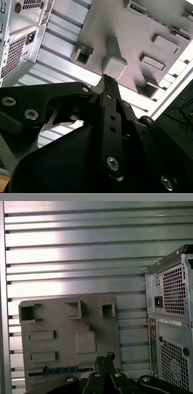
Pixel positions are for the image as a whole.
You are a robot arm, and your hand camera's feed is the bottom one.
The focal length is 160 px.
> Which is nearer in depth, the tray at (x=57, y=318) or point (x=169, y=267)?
The closer one is point (x=169, y=267).
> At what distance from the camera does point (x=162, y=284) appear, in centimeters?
About 32.4 cm from the camera.
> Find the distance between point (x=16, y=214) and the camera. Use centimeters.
Depth: 38.3 cm.
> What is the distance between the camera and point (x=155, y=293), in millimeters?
Estimated at 358 mm.
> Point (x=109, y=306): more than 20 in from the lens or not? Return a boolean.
false
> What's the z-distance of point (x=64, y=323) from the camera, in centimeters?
About 36.9 cm.
